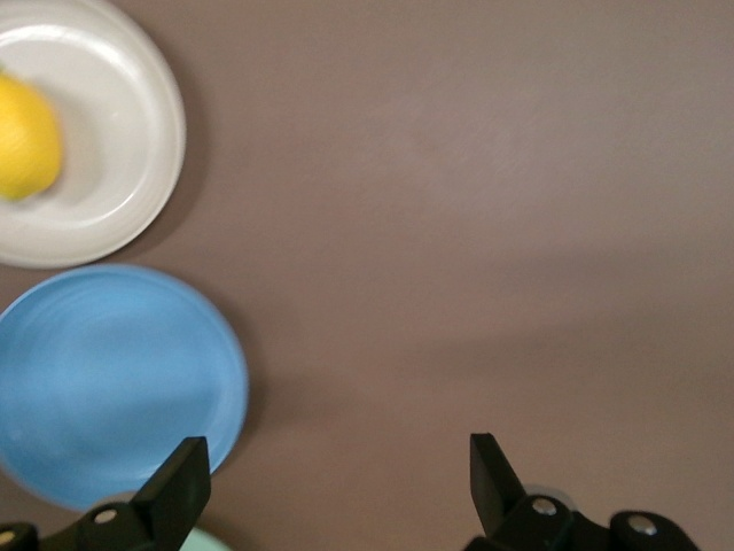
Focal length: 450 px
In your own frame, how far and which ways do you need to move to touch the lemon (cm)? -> It needs 22 cm to the left, 14 cm up and 15 cm forward.
